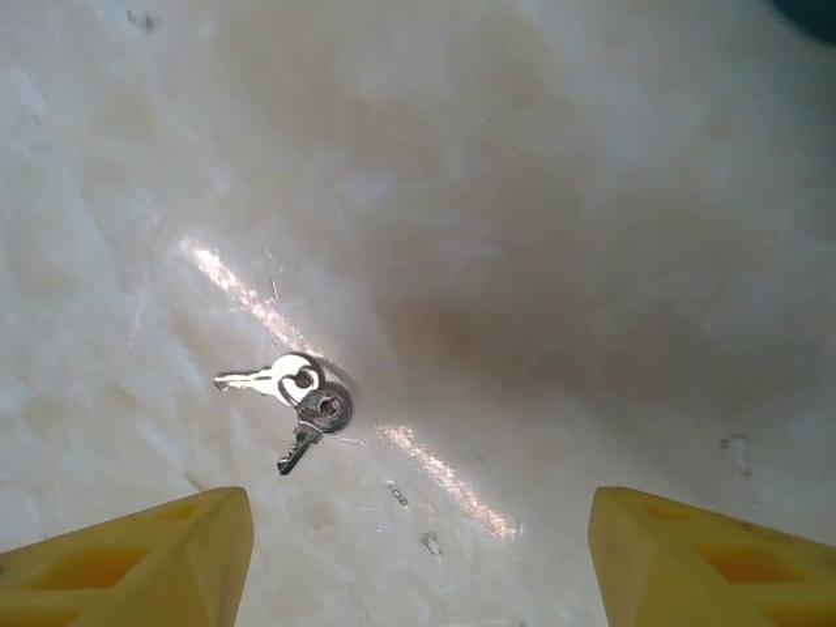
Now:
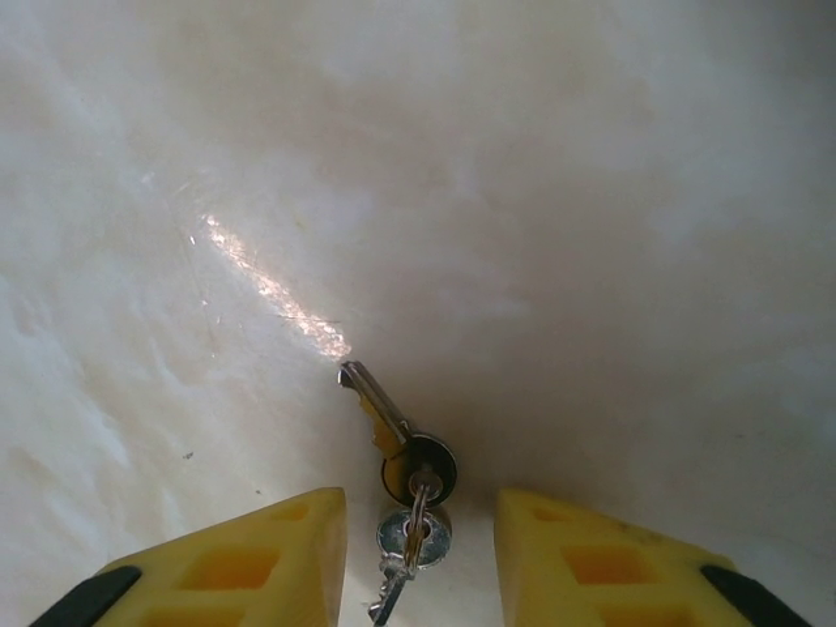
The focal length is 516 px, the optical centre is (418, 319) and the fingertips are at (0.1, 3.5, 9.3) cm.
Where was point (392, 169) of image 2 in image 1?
[406, 158]
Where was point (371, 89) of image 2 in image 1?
[390, 103]
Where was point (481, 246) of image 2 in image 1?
[469, 208]
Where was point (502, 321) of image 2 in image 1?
[484, 261]
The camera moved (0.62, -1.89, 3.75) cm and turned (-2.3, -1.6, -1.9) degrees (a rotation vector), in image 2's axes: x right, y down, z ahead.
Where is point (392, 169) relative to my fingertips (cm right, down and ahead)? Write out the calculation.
Same point in image 1: (406, 158)
Lens distortion: small
With the camera's turn undone = (406, 158) rotated by (2.3, 1.6, 1.9) degrees = (426, 135)
Parallax in x = 426 - 392 = 34 px
Pixels from centre = 426 - 418 = 8 px
Depth = (focal length * move right - pixels from centre * move ahead) / parallax = (516 * 0.62 - 8 * 3.75) / 34 = (319.92 - 30) / 34 = 289.92 / 34 = 8.5 cm
Right of the camera = (x - centre x) * depth / focal length = (392 - 418) * 8.5 / 516 = -0.4 cm
Down from the camera = (y - centre y) * depth / focal length = (169 - 319) * 8.5 / 516 = -2.5 cm
Offset = (right, down, depth) - fingertips = (-0.4, -2.5, 8.5) - (0.1, 3.5, 9.3) = (-0.5, -6.0, -0.8) cm
If I closed now, would that point be between the fingertips? no
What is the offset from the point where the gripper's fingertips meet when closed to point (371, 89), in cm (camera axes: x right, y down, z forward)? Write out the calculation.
Same point in image 1: (390, 103)
Lens distortion: small
With the camera's turn undone = (390, 103) rotated by (2.3, 1.6, 1.9) degrees = (412, 78)
Parallax in x = 412 - 371 = 41 px
Pixels from centre = 412 - 418 = -6 px
Depth = (focal length * move right - pixels from centre * move ahead) / parallax = (516 * 0.62 - (-6) * 3.75) / 41 = (319.92 - (-22.5)) / 41 = 342.42 / 41 = 8.4 cm
Right of the camera = (x - centre x) * depth / focal length = (371 - 418) * 8.4 / 516 = -0.8 cm
Down from the camera = (y - centre y) * depth / focal length = (89 - 319) * 8.4 / 516 = -3.7 cm
Offset = (right, down, depth) - fingertips = (-0.8, -3.7, 8.4) - (0.1, 3.5, 9.3) = (-0.9, -7.2, -0.9) cm
If I closed now, would that point be between the fingertips? no
